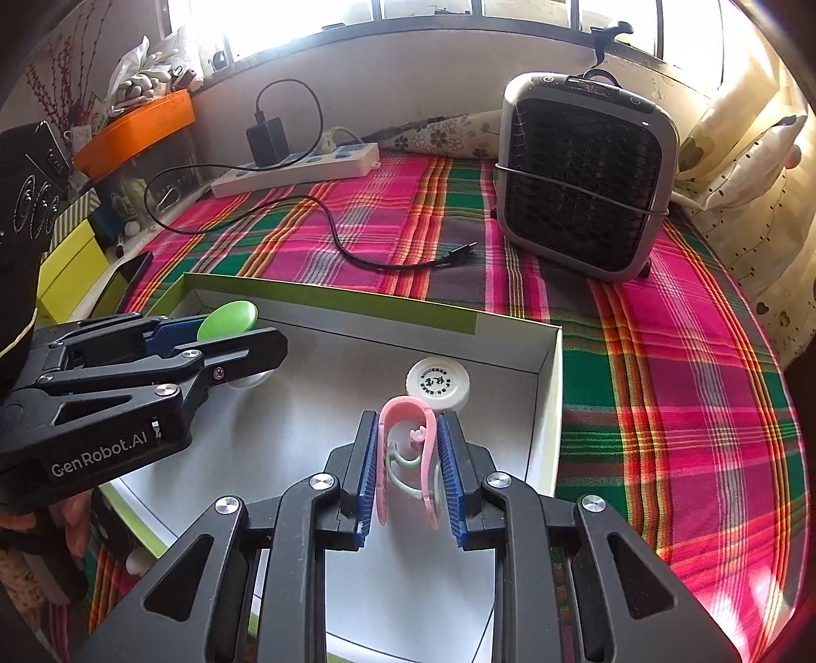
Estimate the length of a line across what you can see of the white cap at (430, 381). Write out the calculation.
Physical span ≈ 2.7 cm
Edges: (406, 378), (470, 388)
Apparent span = √((470 - 406)² + (388 - 378)²) = 65 px
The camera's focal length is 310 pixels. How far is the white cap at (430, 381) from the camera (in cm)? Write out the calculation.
Distance from the camera = focal length × physical span / apparent span = 310 × 2.7 / 65 = 12.9 cm
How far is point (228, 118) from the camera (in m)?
0.392
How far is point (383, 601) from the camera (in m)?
0.089
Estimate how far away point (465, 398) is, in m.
0.126
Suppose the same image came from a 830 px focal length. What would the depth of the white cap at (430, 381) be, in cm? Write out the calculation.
Distance from the camera = focal length × physical span / apparent span = 830 × 2.7 / 65 = 34.5 cm
